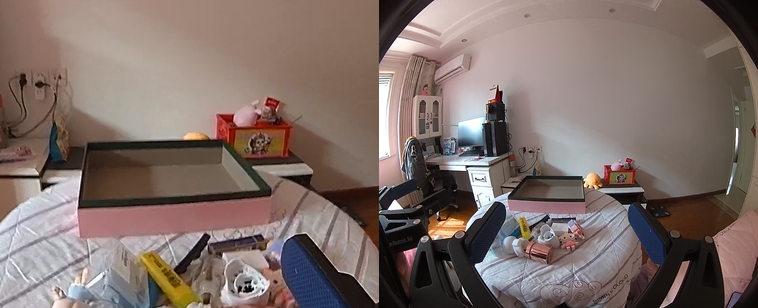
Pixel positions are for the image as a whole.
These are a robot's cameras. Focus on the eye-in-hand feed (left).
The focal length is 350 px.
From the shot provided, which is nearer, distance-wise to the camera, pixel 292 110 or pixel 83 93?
pixel 83 93

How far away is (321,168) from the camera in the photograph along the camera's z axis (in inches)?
78.51

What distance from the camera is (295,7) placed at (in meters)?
1.643

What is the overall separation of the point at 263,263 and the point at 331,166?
1.784 metres

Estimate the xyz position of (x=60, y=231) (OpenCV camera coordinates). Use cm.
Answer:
(-18.2, 11.4, 46.3)

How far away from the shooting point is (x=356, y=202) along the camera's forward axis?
209.0 cm

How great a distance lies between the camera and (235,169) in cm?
64.9

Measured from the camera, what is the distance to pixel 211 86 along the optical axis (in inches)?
66.47

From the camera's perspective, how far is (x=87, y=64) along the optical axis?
152.9cm

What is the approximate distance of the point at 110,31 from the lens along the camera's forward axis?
1.501m

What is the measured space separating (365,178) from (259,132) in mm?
1038

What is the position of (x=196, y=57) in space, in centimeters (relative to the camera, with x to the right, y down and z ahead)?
(3.9, -46.3, 162.7)

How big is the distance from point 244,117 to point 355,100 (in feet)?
2.667

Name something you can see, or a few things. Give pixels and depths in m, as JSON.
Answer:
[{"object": "yellow marker", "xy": [167, 277], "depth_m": 0.362}]

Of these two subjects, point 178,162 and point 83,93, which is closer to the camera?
point 178,162

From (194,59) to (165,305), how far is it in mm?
1419

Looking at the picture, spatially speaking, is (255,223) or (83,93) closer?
(255,223)

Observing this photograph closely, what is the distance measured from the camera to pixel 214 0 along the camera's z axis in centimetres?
155.4
